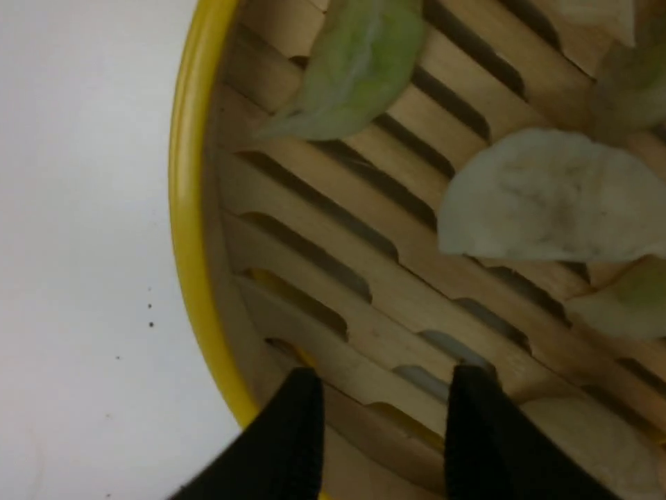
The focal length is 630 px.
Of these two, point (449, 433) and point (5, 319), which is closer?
point (449, 433)

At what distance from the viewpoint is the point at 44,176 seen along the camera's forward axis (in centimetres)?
15.8

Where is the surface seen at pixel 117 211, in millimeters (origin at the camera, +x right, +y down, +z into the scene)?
(-54, -10, 161)

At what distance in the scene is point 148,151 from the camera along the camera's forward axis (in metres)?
0.16

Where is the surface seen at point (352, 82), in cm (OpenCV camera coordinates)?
(0.5, -3.8, 14.4)

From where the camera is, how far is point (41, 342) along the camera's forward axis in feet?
0.56

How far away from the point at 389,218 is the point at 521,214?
3.4 centimetres

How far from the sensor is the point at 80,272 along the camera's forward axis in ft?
0.54

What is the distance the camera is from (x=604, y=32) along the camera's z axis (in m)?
0.15

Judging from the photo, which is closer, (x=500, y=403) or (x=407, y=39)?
(x=500, y=403)

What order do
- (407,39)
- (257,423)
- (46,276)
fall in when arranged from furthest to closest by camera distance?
(46,276), (407,39), (257,423)

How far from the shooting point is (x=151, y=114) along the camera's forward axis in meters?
0.16

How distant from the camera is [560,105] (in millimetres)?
156

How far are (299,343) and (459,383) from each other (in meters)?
0.08

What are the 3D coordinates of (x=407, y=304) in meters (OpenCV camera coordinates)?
(0.021, 0.015, 0.171)

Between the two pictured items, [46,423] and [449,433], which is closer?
[449,433]

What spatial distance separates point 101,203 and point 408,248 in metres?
0.08

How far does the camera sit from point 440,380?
18.0 cm

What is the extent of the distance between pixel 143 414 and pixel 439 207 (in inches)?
3.92

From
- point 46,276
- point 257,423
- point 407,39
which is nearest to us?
point 257,423

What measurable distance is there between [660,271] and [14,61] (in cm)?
16.9

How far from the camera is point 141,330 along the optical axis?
0.17 metres
